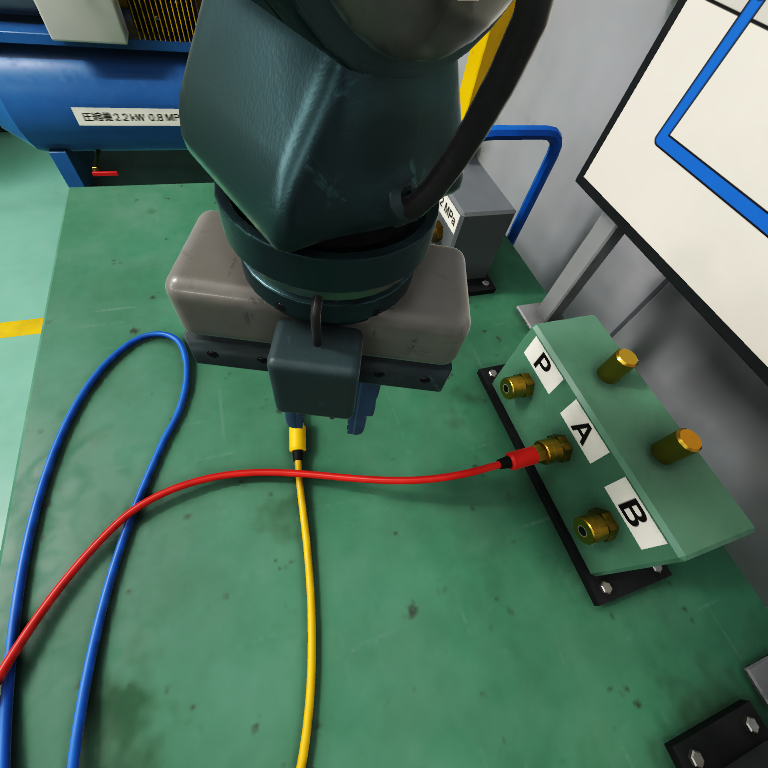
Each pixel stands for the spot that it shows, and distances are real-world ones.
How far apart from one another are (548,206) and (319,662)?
2.442 ft

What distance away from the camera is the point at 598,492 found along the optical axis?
0.965 ft

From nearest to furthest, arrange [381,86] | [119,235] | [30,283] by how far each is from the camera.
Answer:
1. [381,86]
2. [119,235]
3. [30,283]

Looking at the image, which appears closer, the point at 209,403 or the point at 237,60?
the point at 237,60

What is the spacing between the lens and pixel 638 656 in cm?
30.0

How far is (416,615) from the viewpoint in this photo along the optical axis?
0.965ft

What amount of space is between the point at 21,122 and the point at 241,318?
1995 mm

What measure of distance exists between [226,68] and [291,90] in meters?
0.024

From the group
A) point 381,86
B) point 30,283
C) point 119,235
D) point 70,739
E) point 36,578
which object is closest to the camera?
point 381,86

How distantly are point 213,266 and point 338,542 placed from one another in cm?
25.2

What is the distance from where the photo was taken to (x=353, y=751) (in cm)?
24.8

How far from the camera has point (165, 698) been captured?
249 mm

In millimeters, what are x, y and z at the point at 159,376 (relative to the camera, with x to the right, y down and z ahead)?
(-222, -7, 373)

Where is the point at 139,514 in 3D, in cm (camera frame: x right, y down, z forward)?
(-19.8, 10.6, 30.5)

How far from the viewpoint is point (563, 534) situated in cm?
33.7

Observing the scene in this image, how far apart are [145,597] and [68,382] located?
0.216m

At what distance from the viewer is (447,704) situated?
0.268 m

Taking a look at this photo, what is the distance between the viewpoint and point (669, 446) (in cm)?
26.0

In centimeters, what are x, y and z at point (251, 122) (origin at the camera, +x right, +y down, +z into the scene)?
(-2.9, -5.7, 8.2)

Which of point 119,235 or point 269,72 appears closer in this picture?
point 269,72

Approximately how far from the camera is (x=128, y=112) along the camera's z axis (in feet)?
4.697

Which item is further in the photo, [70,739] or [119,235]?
[119,235]

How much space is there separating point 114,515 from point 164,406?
10.1cm
